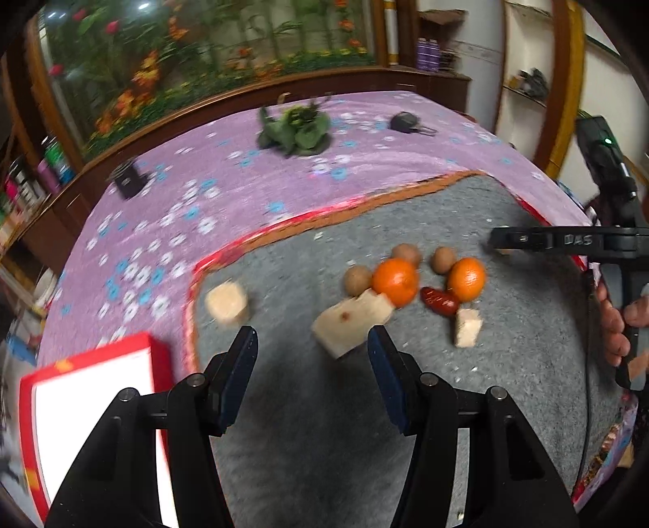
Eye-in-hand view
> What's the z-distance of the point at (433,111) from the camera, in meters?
0.434 meters
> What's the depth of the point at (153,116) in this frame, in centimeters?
89.0 centimeters
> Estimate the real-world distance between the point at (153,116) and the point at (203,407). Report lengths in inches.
53.7 inches
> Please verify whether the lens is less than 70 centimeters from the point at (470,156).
yep
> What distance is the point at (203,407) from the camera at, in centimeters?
6.5 centimeters
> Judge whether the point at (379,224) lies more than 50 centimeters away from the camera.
nope
